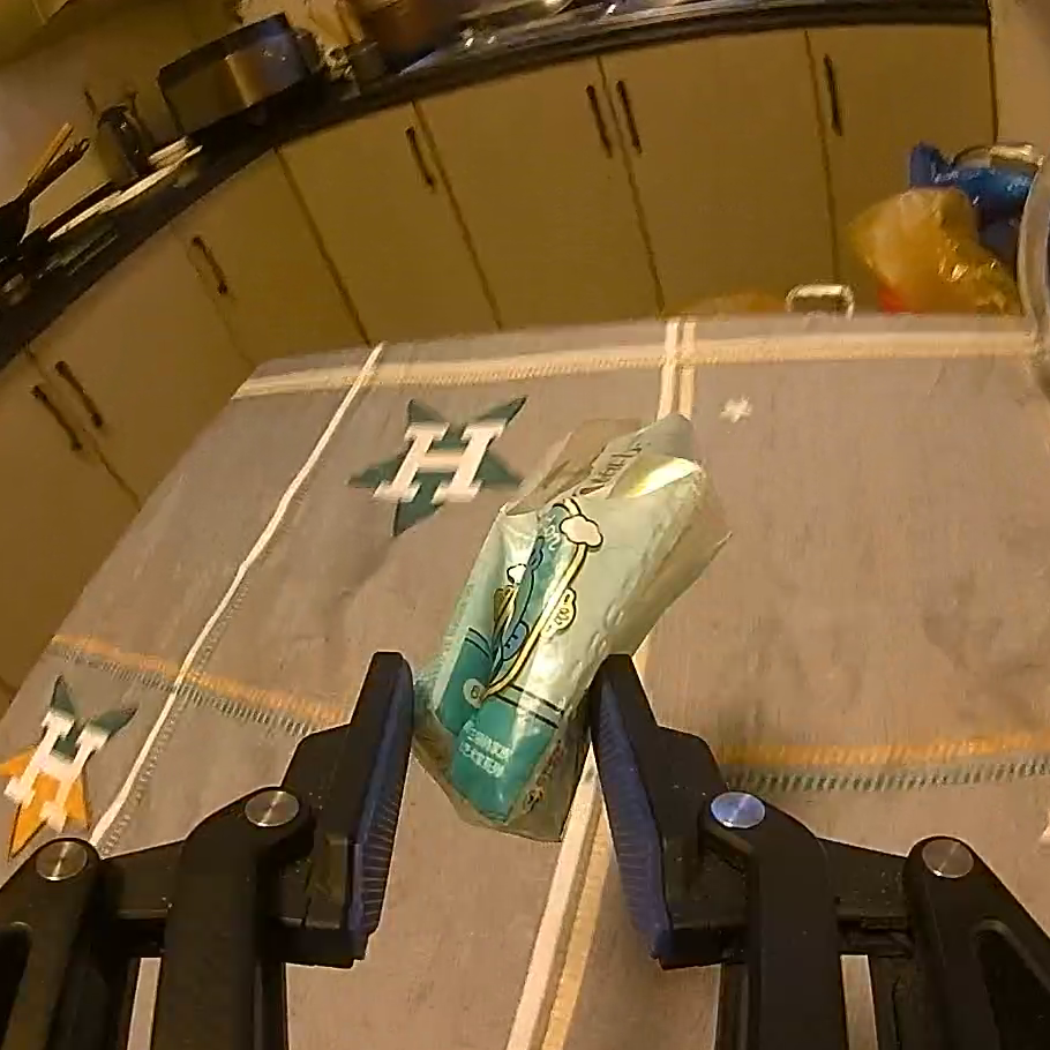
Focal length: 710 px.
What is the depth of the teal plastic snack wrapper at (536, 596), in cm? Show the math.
Actual size ≈ 3.3 cm
Endpoints: (474, 562), (636, 652)
Apparent size = √((636 - 474)² + (652 - 562)²) = 185 px
Distance = focal length × actual size / apparent size = 710 × 3.3 / 185 = 12.7 cm
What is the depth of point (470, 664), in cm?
11.6
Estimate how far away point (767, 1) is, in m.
0.935
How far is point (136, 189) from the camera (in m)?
1.226
